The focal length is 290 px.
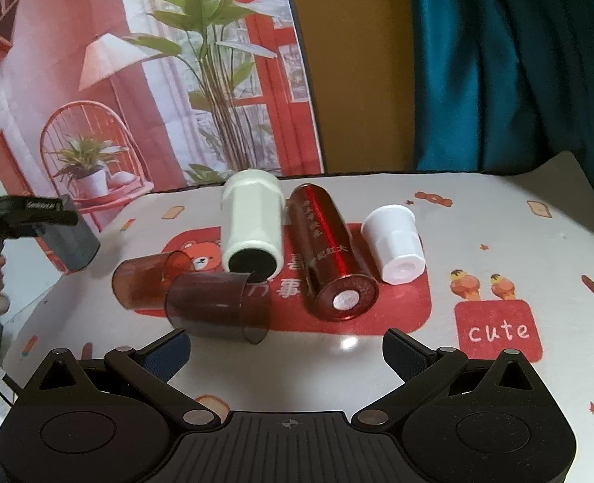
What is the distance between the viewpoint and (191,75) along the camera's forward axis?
61.6 cm

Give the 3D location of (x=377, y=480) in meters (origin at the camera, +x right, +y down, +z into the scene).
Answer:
(0.014, 0.039, 0.036)

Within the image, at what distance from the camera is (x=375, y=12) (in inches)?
15.34

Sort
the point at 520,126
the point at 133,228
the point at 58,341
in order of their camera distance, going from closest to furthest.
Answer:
the point at 58,341
the point at 520,126
the point at 133,228

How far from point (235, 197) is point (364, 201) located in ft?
0.646

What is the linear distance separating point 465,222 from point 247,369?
1.098 feet

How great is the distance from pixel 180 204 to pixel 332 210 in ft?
1.157

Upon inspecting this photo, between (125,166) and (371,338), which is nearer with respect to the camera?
(371,338)

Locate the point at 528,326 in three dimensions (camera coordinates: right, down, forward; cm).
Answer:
(23.7, 8.1, 22.3)

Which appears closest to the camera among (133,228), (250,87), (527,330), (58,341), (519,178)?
(527,330)

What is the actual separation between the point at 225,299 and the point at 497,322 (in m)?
0.267

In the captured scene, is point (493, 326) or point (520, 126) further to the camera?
point (520, 126)

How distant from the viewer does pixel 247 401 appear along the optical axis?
0.761 feet

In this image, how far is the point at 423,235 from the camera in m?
0.361

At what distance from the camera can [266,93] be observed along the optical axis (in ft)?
2.135

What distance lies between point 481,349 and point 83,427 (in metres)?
0.289

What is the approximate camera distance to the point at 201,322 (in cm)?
26.0

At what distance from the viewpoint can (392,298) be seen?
11.56 inches

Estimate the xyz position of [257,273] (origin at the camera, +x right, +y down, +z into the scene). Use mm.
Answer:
(-42, 34, 312)

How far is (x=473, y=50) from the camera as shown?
0.310 m

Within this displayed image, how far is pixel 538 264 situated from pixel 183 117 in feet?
2.633

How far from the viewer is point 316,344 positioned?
26.8 cm

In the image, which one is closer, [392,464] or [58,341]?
[392,464]
